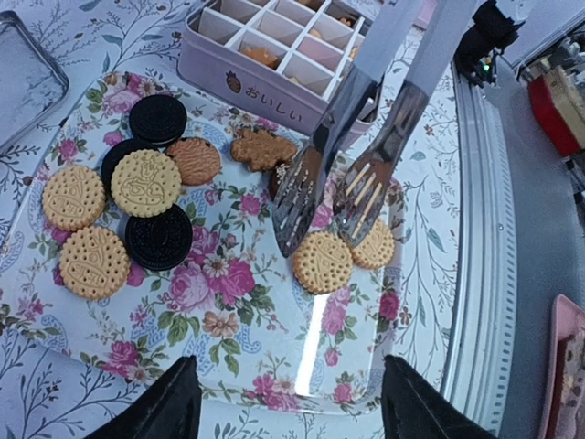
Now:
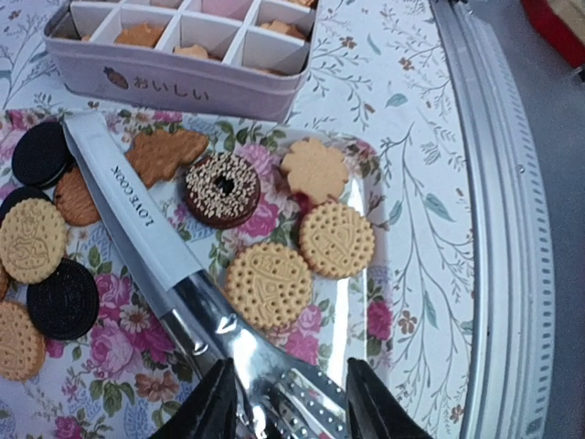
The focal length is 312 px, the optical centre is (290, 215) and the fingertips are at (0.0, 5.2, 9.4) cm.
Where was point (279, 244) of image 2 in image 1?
[334, 234]
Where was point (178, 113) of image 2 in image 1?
[275, 124]
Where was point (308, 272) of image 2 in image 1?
[351, 259]
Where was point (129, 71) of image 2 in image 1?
[247, 81]
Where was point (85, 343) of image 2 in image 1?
[166, 278]
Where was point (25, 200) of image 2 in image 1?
[146, 150]
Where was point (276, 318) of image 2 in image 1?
[325, 286]
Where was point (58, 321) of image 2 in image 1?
[156, 251]
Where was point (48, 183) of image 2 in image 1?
[162, 143]
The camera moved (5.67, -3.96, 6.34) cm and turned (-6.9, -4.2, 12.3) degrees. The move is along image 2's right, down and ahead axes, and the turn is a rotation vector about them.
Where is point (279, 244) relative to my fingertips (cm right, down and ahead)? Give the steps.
In image 1: (334, 234)
Lens distortion: small
With the camera's turn undone = (334, 234) rotated by (6.9, 4.2, -12.3) degrees = (357, 184)
Parallax in x = 357 - 279 = 78 px
Pixels from centre = 357 - 290 = 67 px
Depth = (focal length * move right - pixels from centre * move ahead) / parallax = (312 * 5.67 - 67 * 6.34) / 78 = (1769.04 - 424.78) / 78 = 1344.26 / 78 = 17.2 cm
Right of the camera = (x - centre x) * depth / focal length = (279 - 290) * 17.2 / 312 = -0.6 cm
Down from the camera = (y - centre y) * depth / focal length = (244 - 215) * 17.2 / 312 = 1.6 cm
Offset = (right, down, depth) - fingertips = (-0.6, 1.6, 17.2) - (0.0, 5.2, 9.4) = (-0.6, -3.6, 7.8) cm
Would closing now pinch that exact spot? no
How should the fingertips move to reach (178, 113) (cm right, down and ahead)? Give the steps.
In image 1: (275, 124)
Lens distortion: too large to triangulate
Estimated depth ≈ 17.8 cm
Right of the camera ≈ -6.9 cm
Down from the camera ≈ -6.3 cm
Offset = (right, down, depth) - fingertips = (-6.9, -6.3, 17.8) - (0.0, 5.2, 9.4) = (-6.9, -11.5, 8.4) cm
Would closing now pinch that exact spot? no
